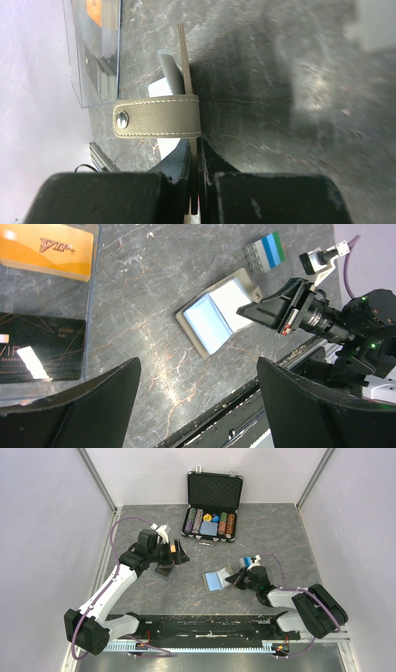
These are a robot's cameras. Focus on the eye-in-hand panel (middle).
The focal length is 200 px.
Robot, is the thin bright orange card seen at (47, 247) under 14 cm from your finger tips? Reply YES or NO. NO
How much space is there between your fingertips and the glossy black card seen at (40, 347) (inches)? My estimate: 7.6 in.
